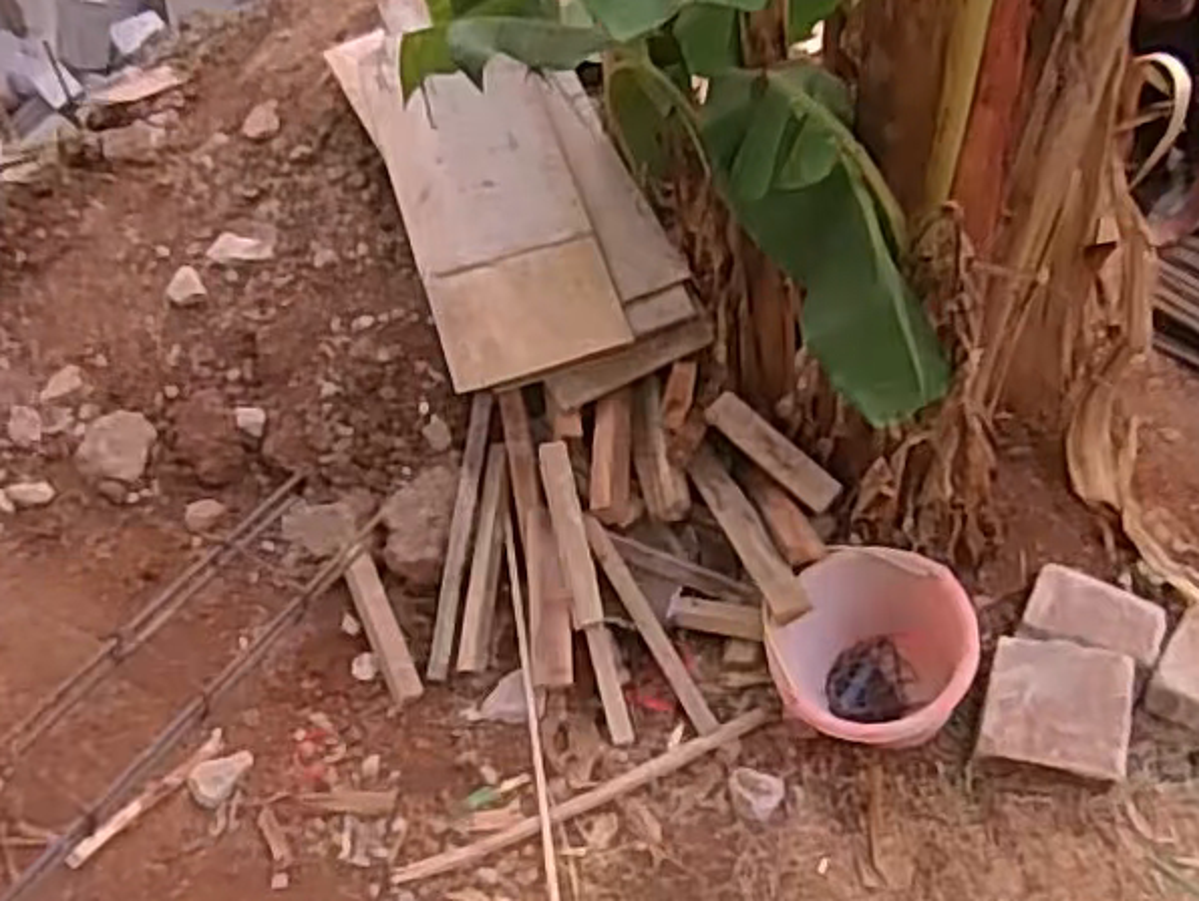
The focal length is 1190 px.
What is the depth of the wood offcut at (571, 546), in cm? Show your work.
Edge pixels: (549, 442), (591, 625)
Actual size ≈ 30.1 cm
Size in the image = √((591 − 549)² + (625 − 442)²) = 188 px
Distance from the camera = focal length × actual size ÷ size in the image = 1190 × 30.1 ÷ 188 = 190.5 cm
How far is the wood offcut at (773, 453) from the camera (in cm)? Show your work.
Edge pixels: (712, 401), (833, 503)
Actual size ≈ 25.4 cm
Size in the image = √((833 − 712)² + (503 − 401)²) = 158 px
Distance from the camera = focal length × actual size ÷ size in the image = 1190 × 25.4 ÷ 158 = 191.3 cm
